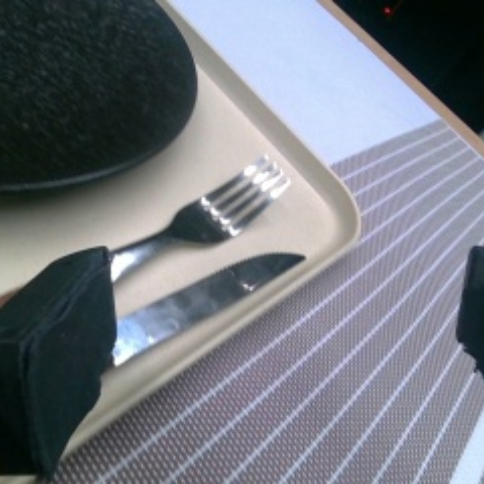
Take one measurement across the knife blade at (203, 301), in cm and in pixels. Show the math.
True size ≈ 1.4 cm
Endpoints: (194, 283), (210, 313)
Size in the image = √((210 - 194)² + (313 - 283)²) = 34 px
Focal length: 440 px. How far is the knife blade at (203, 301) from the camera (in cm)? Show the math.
Depth = focal length × true size / size in the image = 440 × 1.4 / 34 = 18.1 cm
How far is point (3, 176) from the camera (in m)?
0.144
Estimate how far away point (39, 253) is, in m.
0.158
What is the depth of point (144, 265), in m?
0.174
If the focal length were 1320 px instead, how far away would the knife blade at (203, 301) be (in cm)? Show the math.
Depth = focal length × true size / size in the image = 1320 × 1.4 / 34 = 54.4 cm
